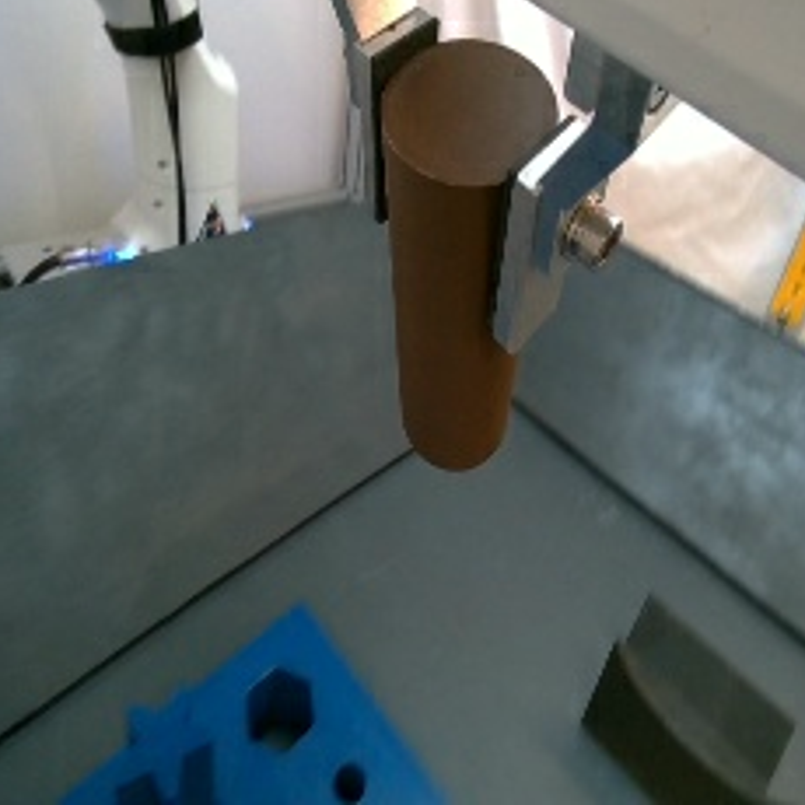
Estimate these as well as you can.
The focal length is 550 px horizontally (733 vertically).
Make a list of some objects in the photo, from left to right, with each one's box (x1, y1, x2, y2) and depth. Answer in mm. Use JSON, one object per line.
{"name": "blue board with holes", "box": [63, 609, 444, 805], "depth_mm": 375}
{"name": "dark grey curved block", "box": [584, 598, 794, 805], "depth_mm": 432}

